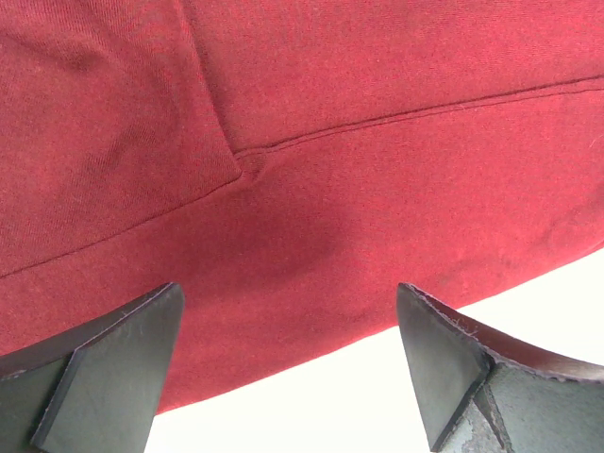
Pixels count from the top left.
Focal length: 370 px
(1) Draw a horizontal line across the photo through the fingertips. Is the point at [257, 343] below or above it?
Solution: below
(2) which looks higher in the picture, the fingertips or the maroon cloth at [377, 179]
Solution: the maroon cloth at [377, 179]
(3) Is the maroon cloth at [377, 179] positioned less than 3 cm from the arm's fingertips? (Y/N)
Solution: N
